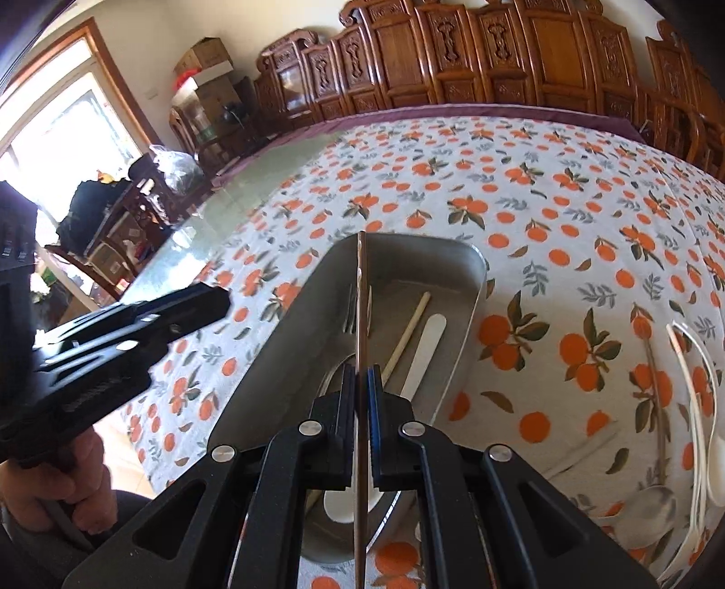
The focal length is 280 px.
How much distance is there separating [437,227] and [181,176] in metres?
1.796

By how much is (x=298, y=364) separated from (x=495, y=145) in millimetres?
427

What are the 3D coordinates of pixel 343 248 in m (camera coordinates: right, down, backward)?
(-0.014, -0.046, -0.222)

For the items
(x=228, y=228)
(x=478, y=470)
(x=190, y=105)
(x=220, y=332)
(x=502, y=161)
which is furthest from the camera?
(x=190, y=105)

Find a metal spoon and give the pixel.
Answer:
(648, 503)

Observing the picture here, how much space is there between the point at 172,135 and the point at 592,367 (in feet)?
7.762

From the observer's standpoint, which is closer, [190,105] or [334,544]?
[334,544]

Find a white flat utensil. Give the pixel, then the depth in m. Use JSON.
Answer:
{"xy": [426, 345], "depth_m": 0.192}

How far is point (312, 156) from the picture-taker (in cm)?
56.8

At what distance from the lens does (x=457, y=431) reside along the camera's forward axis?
156 mm

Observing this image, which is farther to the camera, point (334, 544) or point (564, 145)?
point (564, 145)

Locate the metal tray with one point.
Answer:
(471,290)

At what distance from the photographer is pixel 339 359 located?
21.5 cm

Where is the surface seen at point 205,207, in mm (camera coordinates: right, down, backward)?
(-436, -277, -662)

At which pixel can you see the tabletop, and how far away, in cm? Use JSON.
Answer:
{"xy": [567, 190], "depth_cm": 24.6}

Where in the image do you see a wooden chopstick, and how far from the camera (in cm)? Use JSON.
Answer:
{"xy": [408, 331], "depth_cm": 20.5}

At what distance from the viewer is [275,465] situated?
0.202 ft

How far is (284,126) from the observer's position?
1.490 metres

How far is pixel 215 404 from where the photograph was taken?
0.760ft

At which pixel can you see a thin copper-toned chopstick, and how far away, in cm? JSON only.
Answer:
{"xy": [361, 290], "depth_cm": 15.7}

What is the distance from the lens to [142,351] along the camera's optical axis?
8.0 cm

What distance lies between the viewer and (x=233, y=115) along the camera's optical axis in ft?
4.252

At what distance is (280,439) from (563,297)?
21.7cm
